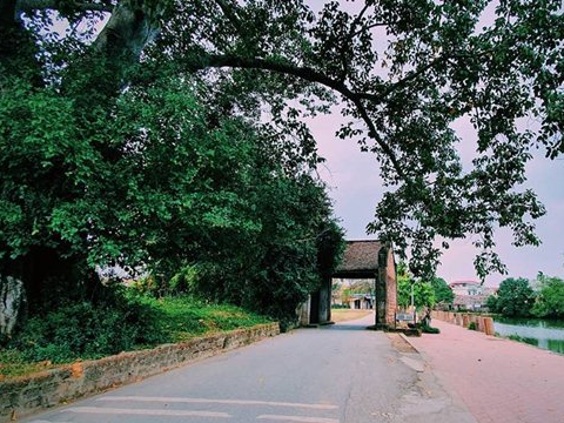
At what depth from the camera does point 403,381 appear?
23.3ft

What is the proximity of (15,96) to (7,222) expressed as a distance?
1.75 meters

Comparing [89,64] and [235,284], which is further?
[235,284]

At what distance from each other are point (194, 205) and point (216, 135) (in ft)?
4.11

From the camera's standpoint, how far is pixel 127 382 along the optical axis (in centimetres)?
647

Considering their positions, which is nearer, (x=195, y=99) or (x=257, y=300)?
(x=195, y=99)

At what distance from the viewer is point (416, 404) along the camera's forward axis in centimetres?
541

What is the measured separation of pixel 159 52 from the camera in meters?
9.06

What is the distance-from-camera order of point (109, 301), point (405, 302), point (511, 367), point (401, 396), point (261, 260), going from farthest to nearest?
1. point (405, 302)
2. point (261, 260)
3. point (511, 367)
4. point (109, 301)
5. point (401, 396)

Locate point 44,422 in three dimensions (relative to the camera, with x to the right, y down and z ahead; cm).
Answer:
(-262, 233, 445)

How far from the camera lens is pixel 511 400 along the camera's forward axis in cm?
600

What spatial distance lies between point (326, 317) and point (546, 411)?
827 inches

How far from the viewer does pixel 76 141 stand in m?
5.41

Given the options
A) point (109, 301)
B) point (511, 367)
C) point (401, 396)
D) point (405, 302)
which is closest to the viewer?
point (401, 396)

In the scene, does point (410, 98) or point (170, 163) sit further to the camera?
point (410, 98)

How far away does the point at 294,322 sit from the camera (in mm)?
19657

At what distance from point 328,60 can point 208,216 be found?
14.1 feet

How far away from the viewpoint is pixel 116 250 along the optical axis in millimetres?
5813

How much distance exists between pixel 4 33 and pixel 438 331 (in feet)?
70.4

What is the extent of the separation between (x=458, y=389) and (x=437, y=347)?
7851mm

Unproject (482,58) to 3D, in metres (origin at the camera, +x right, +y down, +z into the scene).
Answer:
(3.41, -2.61, 6.35)

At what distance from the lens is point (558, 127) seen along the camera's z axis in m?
5.03

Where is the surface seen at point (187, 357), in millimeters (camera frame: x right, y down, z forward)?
(-2054, 3200, 8597)
